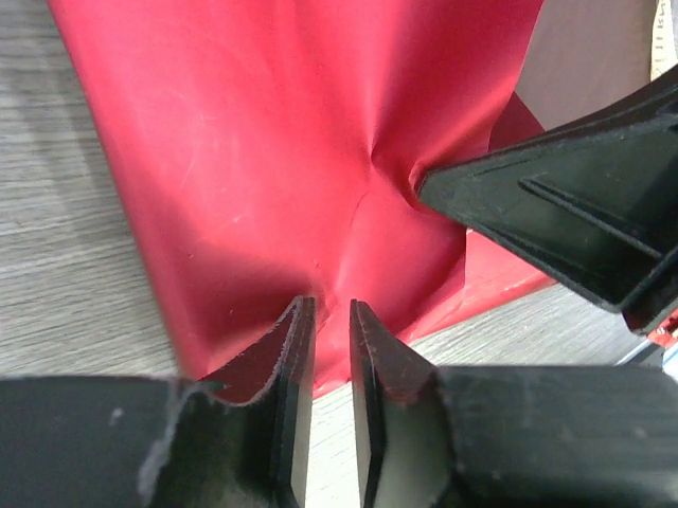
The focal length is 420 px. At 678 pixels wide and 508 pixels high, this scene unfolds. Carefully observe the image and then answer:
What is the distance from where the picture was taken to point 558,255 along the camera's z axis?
15.2cm

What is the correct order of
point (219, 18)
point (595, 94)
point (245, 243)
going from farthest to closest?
point (595, 94) > point (245, 243) > point (219, 18)

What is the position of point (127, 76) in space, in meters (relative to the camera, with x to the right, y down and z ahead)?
(-0.061, -0.051, 0.117)

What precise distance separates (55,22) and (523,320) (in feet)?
1.03

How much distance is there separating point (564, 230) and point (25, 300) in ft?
0.59

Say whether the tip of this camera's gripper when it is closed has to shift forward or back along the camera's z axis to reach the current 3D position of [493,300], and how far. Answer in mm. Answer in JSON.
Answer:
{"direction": "forward", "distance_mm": 93}

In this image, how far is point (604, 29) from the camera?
294 mm

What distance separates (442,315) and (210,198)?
13.4 cm

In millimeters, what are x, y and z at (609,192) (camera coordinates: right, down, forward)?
(90, -21, 137)

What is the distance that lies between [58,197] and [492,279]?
0.668ft

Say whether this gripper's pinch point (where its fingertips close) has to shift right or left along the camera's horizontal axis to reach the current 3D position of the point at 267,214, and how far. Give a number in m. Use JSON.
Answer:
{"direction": "left", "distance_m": 0.022}

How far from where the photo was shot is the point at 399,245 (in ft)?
0.61

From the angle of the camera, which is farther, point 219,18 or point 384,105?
point 384,105

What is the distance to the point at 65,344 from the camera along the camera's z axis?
13.6cm

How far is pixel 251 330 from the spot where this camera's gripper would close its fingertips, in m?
0.03

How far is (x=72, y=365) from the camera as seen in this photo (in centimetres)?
13.9

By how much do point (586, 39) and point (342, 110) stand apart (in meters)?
0.23

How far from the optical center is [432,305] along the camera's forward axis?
20.5 cm

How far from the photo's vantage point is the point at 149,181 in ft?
0.42

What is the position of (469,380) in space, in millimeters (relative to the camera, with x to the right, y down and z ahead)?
(11, 10, 34)

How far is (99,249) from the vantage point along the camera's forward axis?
0.14 metres

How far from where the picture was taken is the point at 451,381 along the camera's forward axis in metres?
0.03

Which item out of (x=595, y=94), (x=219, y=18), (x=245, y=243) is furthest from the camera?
(x=595, y=94)

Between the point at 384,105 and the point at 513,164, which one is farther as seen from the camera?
the point at 384,105

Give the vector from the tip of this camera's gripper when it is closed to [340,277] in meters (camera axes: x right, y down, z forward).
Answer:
(0.004, -0.009, 0.022)

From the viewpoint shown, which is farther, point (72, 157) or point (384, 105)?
point (384, 105)

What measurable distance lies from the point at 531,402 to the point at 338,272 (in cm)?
13.9
